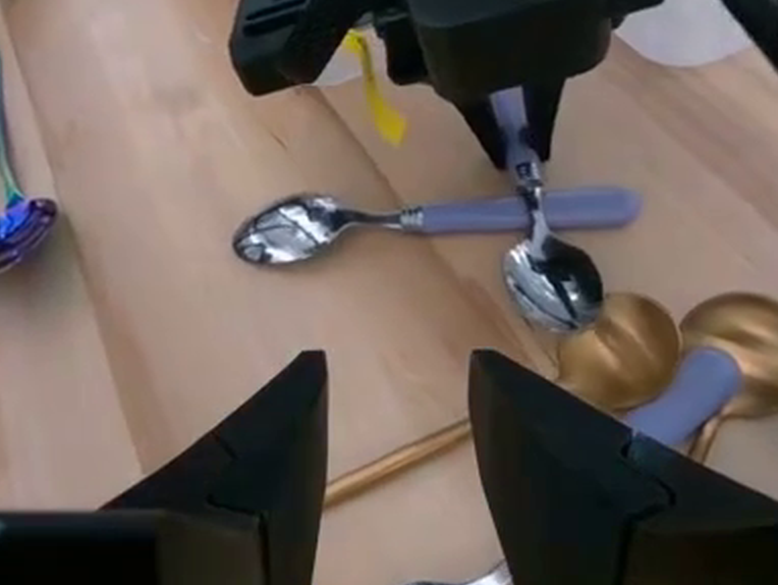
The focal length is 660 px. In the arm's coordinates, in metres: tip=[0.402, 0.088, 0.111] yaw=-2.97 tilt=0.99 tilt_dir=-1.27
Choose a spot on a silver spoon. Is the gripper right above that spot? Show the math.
Silver spoon: pixel (294, 229)
Spot straight below the gripper: (453, 541)
Offset right in the image ~ -0.055 m
Offset up in the image ~ 0.125 m
Image right, in the arm's axes = (cos(yaw), sin(yaw)) = (cos(-2.97), sin(-2.97)) = (-0.985, -0.171)
Image up, in the arm's axes = (-sin(yaw), cos(yaw)) = (0.171, -0.985)
Move = offset right * image right + offset up * image up = -0.055 * (-0.985, -0.171) + 0.125 * (0.171, -0.985) = (0.076, -0.114) m
New position = tip + move = (0.402, 0.088) + (0.076, -0.114) = (0.478, -0.026) m
Distance to move = sqrt(0.076**2 + (-0.114)**2) = 0.137 m
Lined up (within 0.02 m)? 0.137 >= 0.02, so no
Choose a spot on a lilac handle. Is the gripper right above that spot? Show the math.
Lilac handle: pixel (669, 418)
Spot straight below the gripper: (453, 541)
Offset right in the image ~ 0.073 m
Offset up in the image ~ 0.033 m
Image right, in the arm's axes = (cos(yaw), sin(yaw)) = (cos(-2.97), sin(-2.97)) = (-0.985, -0.171)
Image up, in the arm's axes = (-sin(yaw), cos(yaw)) = (0.171, -0.985)
Move = offset right * image right + offset up * image up = 0.073 * (-0.985, -0.171) + 0.033 * (0.171, -0.985) = (-0.066, -0.045) m
New position = tip + move = (0.402, 0.088) + (-0.066, -0.045) = (0.336, 0.043) m
Distance to move = sqrt((-0.066)**2 + (-0.045)**2) = 0.080 m
Lined up (within 0.02 m)? 0.080 >= 0.02, so no
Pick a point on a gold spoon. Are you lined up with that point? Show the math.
Gold spoon: pixel (742, 325)
Spot straight below the gripper: (453, 541)
Offset right in the image ~ 0.103 m
Offset up in the image ~ 0.061 m
Image right, in the arm's axes = (cos(yaw), sin(yaw)) = (cos(-2.97), sin(-2.97)) = (-0.985, -0.171)
Image up, in the arm's axes = (-sin(yaw), cos(yaw)) = (0.171, -0.985)
Move = offset right * image right + offset up * image up = 0.103 * (-0.985, -0.171) + 0.061 * (0.171, -0.985) = (-0.091, -0.078) m
New position = tip + move = (0.402, 0.088) + (-0.091, -0.078) = (0.311, 0.010) m
Distance to move = sqrt((-0.091)**2 + (-0.078)**2) = 0.120 m
Lined up (within 0.02 m)? 0.120 >= 0.02, so no
